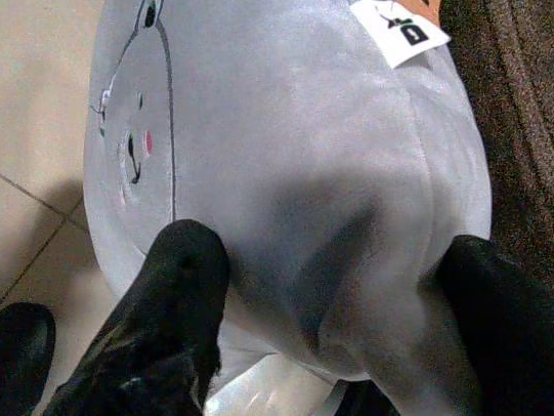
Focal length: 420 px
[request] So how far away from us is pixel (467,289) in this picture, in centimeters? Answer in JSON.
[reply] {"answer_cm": 8.0}
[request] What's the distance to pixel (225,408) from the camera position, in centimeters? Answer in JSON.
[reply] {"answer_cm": 54.8}
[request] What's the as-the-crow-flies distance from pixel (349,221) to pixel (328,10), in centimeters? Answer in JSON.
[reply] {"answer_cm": 5.1}
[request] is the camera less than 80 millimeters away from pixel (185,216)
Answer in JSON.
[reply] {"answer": false}
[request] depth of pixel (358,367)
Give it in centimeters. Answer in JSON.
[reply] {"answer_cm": 8.1}
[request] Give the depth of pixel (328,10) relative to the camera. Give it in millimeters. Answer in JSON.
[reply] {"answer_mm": 95}
